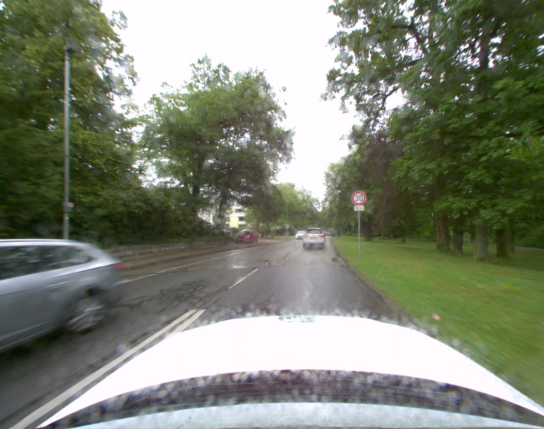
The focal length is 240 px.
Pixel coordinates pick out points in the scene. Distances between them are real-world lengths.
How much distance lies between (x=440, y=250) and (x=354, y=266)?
26.3ft

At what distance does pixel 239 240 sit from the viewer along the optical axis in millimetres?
26602

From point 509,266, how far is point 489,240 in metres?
1.66

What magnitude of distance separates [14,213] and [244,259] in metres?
8.48

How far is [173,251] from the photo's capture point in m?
16.6

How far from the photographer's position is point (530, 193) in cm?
799

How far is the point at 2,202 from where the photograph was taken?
8.07m

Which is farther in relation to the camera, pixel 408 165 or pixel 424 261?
pixel 408 165

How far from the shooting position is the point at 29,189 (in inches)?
337

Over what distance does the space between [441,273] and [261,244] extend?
66.8 ft

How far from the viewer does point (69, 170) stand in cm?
1067

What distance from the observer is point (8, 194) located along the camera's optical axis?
8.39 meters

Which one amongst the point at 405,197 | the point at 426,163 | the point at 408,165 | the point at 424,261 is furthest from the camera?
the point at 405,197

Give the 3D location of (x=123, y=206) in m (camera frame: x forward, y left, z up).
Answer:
(12.26, 7.17, 0.36)

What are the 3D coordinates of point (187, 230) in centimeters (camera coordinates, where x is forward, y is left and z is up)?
(1930, 655, -127)

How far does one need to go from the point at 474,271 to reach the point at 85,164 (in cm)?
1637

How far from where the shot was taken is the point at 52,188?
9271 millimetres

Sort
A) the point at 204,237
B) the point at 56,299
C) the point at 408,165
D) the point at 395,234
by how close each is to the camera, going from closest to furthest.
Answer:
the point at 56,299, the point at 408,165, the point at 204,237, the point at 395,234

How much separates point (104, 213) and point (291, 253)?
962 cm

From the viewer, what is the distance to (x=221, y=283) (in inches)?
255

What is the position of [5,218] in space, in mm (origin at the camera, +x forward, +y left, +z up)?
(10098, 10165, -197)

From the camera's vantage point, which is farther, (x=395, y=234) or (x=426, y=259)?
(x=395, y=234)

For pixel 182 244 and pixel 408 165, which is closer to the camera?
pixel 408 165
